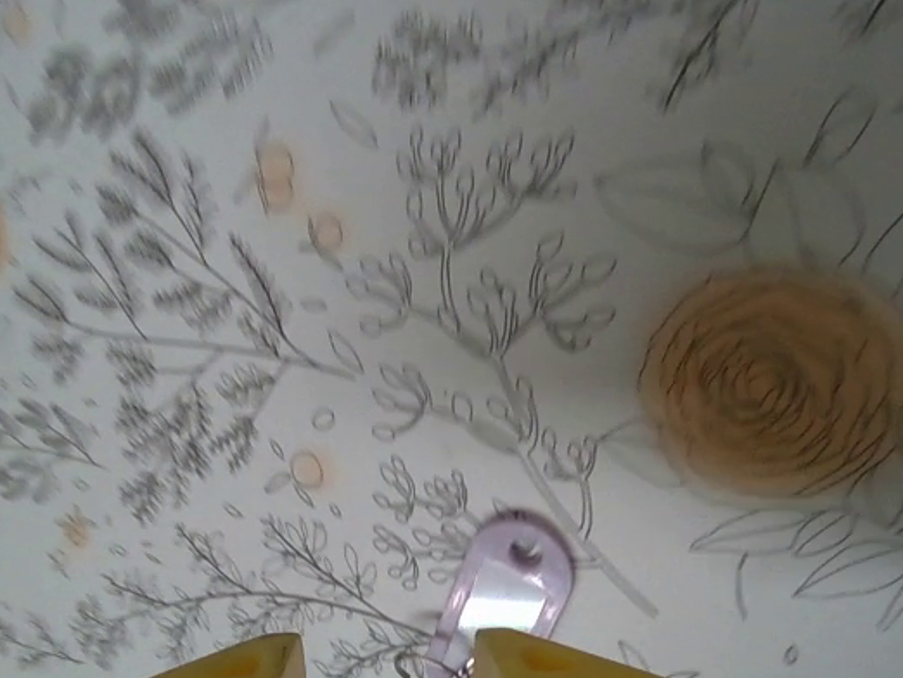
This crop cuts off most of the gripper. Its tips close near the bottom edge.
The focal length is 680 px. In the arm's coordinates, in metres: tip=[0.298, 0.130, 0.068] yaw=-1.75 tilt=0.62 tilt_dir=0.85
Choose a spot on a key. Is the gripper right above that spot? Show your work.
Key: pixel (505, 588)
Spot straight below the gripper: (517, 549)
Gap right in the picture ≈ -0.002 m
Gap up in the picture ≈ -0.010 m
Picture right, in the arm's axes = (cos(yaw), sin(yaw)) = (cos(-1.75), sin(-1.75)) = (-0.178, -0.984)
Picture up, in the arm's axes = (-sin(yaw), cos(yaw)) = (0.984, -0.178)
Move = gap right * picture right + gap up * picture up = -0.002 * (-0.178, -0.984) + (-0.010) * (0.984, -0.178) = (-0.009, 0.004) m
Goal = tip + move = (0.298, 0.130) + (-0.009, 0.004) = (0.289, 0.134) m
Distance to move = sqrt((-0.009)^2 + 0.004^2) = 0.010 m
Lined up (within 0.02 m)? 0.010 < 0.02, so yes
